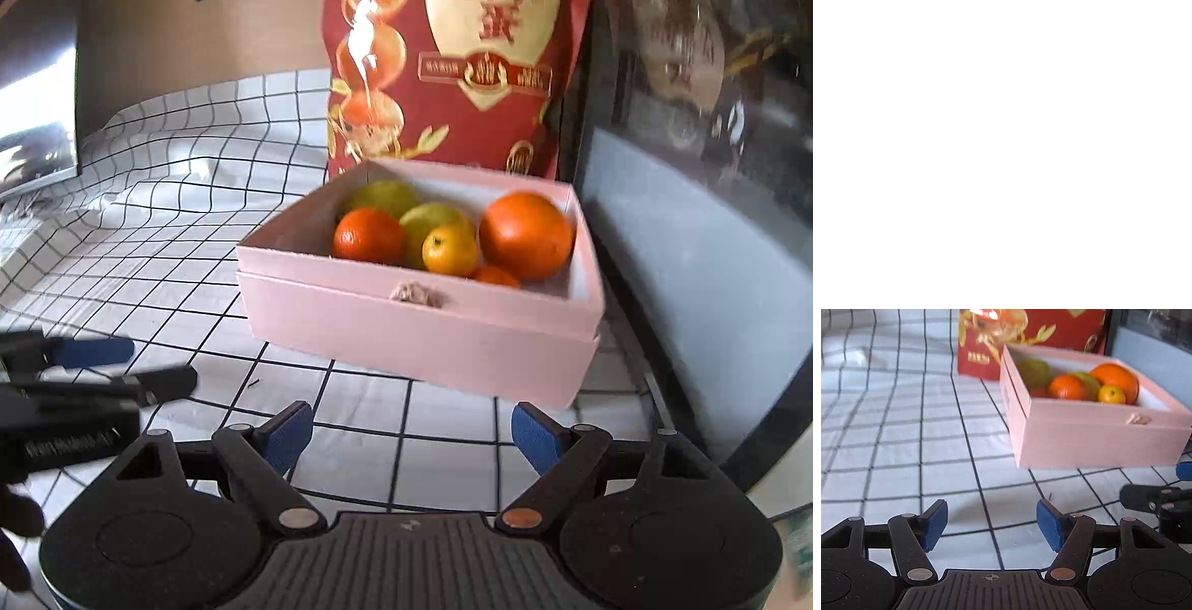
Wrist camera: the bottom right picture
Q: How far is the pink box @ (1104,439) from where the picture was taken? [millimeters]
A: The depth is 205 millimeters.
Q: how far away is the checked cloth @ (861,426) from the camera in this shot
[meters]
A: 0.250 meters, roughly.
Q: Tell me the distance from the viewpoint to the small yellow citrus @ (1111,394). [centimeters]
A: About 24.0 centimeters.
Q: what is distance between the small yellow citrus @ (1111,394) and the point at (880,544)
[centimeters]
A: About 24.9 centimeters apart.
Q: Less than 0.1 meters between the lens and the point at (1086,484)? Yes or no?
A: No.
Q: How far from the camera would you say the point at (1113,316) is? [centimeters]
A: Around 37.4 centimeters.
